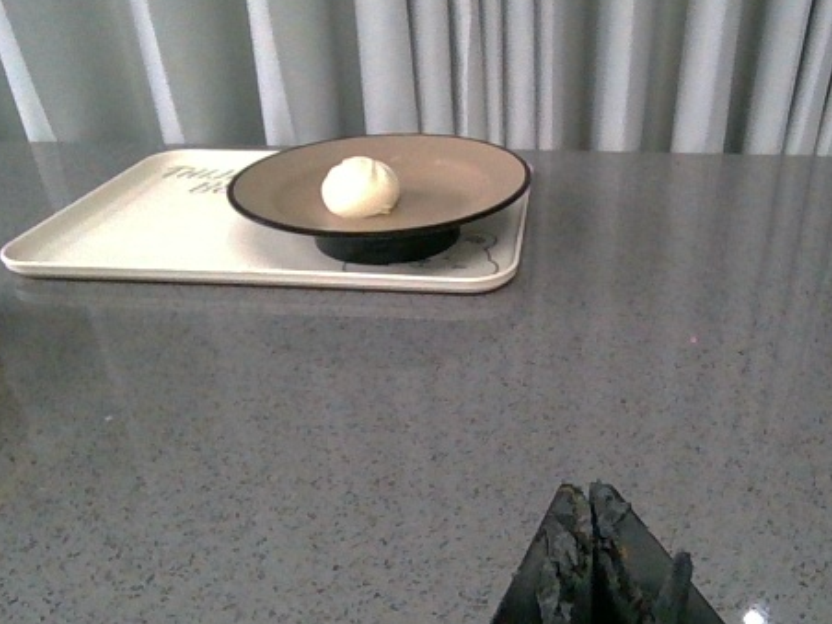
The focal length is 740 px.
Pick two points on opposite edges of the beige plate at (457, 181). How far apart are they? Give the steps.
True span ≈ 21.9 cm
Edges: (229, 185), (527, 185)
Span in the image = 527 - 229 = 298 px
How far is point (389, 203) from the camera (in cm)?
54.9
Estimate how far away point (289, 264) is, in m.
0.54
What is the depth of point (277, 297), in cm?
50.1
